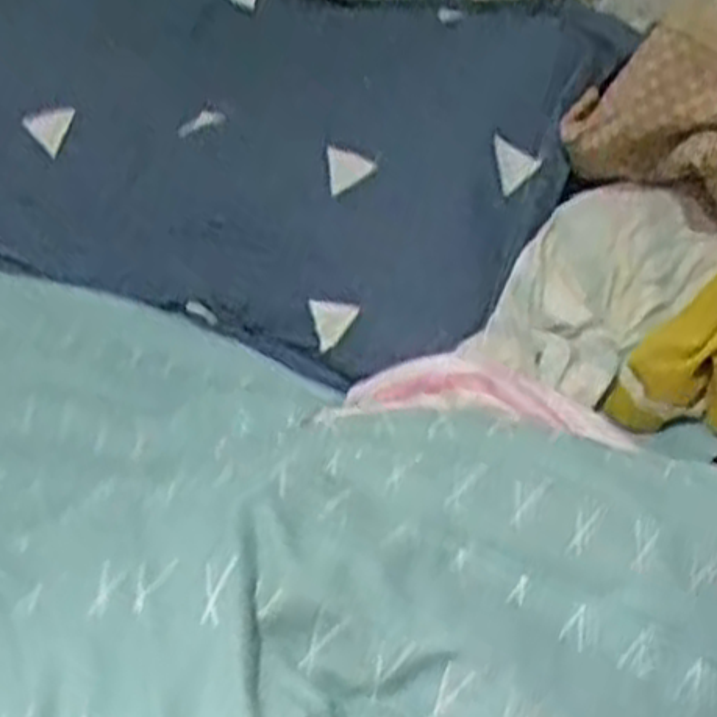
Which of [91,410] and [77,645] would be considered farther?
[91,410]

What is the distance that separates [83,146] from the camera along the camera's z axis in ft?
4.018

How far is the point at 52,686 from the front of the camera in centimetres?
54.1

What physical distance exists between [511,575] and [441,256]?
1.780 ft

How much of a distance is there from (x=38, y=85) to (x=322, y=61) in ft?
0.903

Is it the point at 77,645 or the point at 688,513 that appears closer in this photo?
the point at 77,645

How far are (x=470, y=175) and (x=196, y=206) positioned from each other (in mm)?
258

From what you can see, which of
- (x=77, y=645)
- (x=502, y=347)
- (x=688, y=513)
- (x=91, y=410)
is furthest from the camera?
(x=91, y=410)

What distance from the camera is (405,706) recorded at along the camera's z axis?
0.571 meters

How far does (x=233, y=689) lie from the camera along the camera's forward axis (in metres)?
0.537

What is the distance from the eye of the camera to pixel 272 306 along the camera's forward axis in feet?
3.592

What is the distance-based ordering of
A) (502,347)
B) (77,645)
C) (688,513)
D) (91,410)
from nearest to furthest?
(77,645)
(688,513)
(502,347)
(91,410)

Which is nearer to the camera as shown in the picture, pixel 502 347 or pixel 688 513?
pixel 688 513

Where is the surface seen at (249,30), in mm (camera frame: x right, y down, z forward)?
(-107, -330, 1293)

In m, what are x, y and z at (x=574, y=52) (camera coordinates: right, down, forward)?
(0.200, -0.280, 1.133)

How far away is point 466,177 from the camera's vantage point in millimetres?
1125

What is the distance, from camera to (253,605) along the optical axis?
577 millimetres

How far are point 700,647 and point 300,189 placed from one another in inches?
25.14

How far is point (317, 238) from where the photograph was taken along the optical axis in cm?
109.1

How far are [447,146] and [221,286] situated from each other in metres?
0.244

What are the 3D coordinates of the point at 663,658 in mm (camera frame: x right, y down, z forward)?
(159, 156, 604)

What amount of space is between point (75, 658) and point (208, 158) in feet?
2.354

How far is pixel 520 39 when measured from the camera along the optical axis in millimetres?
1132
